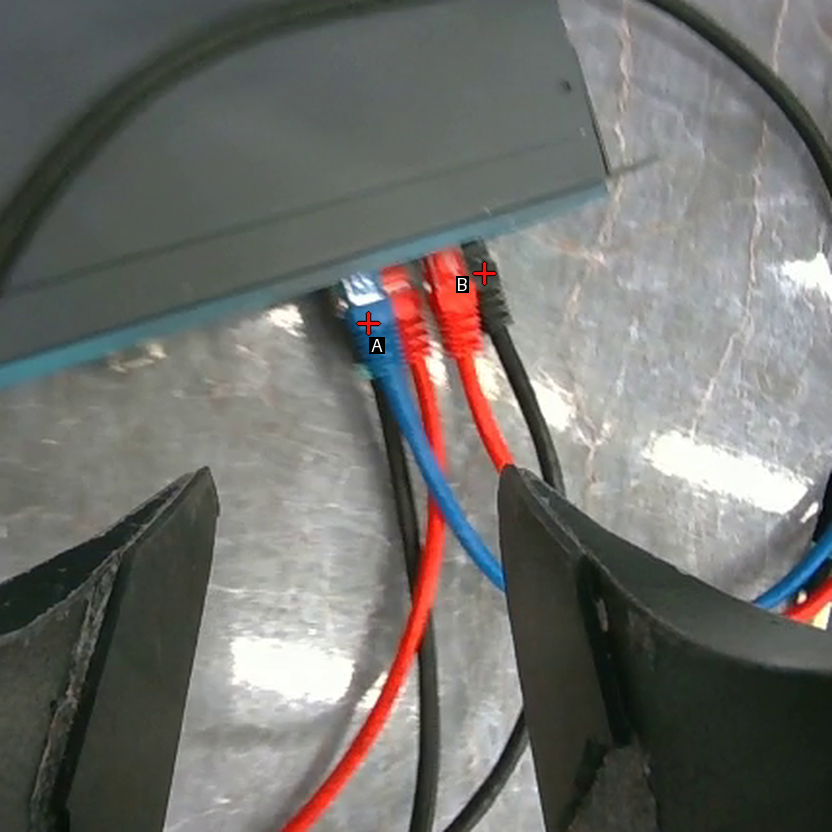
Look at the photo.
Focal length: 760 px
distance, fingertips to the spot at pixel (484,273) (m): 0.12
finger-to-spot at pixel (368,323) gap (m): 0.08
